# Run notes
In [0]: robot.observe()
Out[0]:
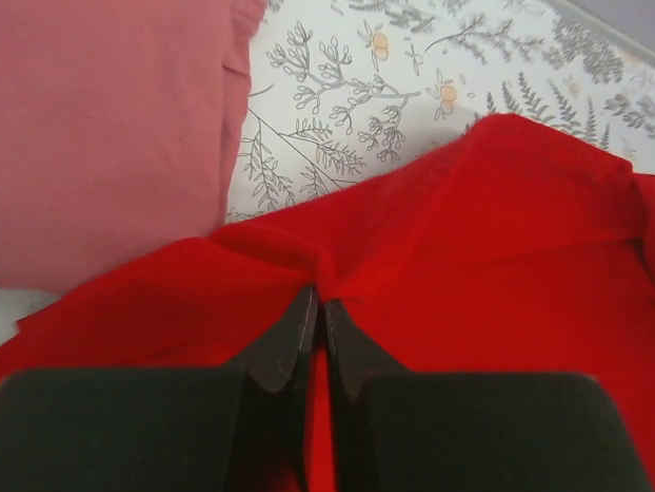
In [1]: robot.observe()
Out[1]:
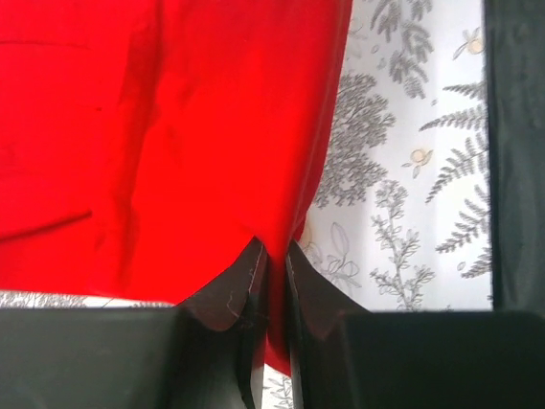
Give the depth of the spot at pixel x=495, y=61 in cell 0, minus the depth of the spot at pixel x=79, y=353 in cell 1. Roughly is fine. 27 centimeters
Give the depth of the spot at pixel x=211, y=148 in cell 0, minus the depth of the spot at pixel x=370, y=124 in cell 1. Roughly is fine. -3 centimeters
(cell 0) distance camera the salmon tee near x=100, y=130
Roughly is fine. about 18 centimeters
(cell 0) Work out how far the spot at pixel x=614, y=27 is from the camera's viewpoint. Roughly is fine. about 36 centimeters
